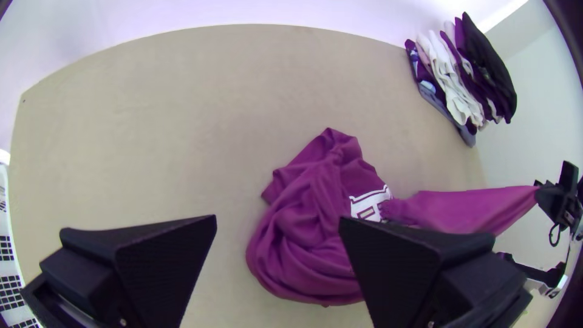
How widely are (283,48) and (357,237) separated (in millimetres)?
316

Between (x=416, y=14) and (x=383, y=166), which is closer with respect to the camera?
(x=383, y=166)

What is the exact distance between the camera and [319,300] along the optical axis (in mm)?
170

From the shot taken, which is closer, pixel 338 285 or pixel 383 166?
pixel 338 285

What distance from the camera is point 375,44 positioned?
396mm

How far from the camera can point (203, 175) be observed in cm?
22.4

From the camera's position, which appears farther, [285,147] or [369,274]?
[285,147]

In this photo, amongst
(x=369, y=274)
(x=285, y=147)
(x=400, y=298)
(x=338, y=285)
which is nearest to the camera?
(x=400, y=298)

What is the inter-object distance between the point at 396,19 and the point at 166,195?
0.633 m

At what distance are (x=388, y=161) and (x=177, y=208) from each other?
1.027 feet

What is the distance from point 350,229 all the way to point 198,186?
178mm

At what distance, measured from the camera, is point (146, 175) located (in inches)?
8.04

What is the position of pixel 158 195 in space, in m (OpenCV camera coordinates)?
(-0.130, 0.031, 0.204)

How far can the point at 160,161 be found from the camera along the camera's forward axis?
0.213 meters

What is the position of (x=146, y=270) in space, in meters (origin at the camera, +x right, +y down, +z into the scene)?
(-0.041, 0.032, 0.051)

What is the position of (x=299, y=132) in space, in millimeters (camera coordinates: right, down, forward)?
(30, -47, 272)

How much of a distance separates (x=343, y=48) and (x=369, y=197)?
0.297 metres

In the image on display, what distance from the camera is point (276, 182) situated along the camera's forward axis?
0.748ft

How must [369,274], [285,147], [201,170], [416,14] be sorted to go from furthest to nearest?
[416,14] > [285,147] > [201,170] > [369,274]

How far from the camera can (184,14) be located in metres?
0.253

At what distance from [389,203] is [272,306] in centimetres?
18.6

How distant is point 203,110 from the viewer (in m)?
0.242

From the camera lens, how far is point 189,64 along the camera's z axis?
0.822ft
